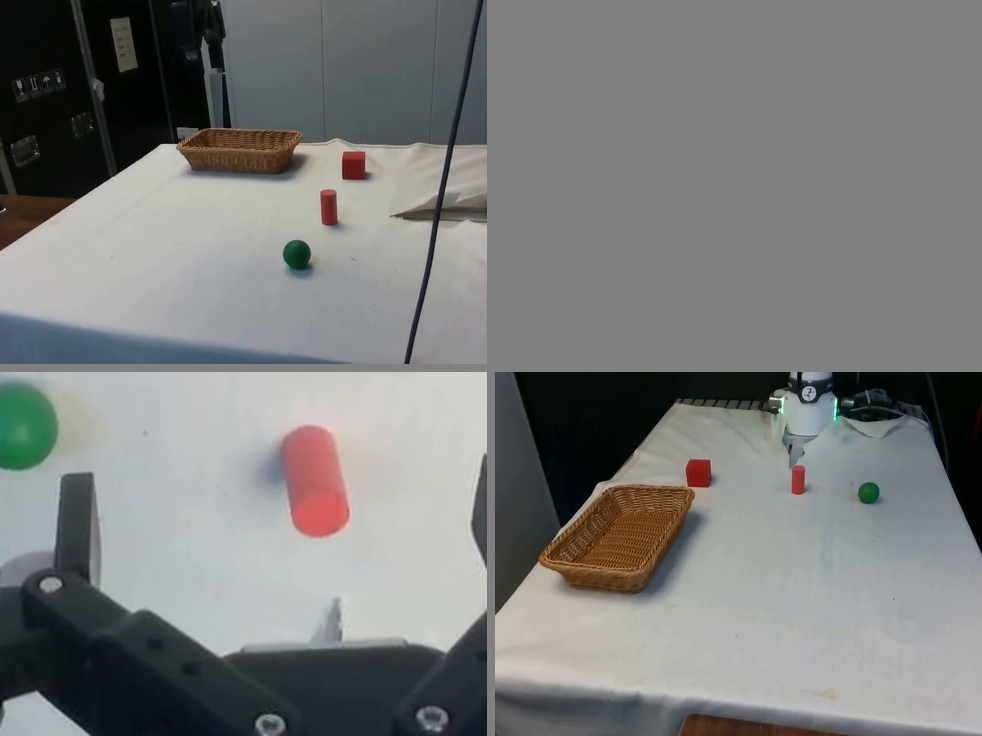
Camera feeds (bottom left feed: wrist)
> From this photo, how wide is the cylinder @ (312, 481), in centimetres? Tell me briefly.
Measured across, the cylinder @ (312, 481) comes to 2.7 centimetres.
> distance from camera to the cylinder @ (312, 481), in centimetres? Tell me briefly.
The cylinder @ (312, 481) has a depth from the camera of 53.9 centimetres.
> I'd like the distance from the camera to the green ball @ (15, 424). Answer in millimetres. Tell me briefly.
The green ball @ (15, 424) has a depth from the camera of 532 millimetres.
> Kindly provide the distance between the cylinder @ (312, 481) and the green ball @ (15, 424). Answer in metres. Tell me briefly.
The cylinder @ (312, 481) and the green ball @ (15, 424) sit about 0.150 metres from each other.
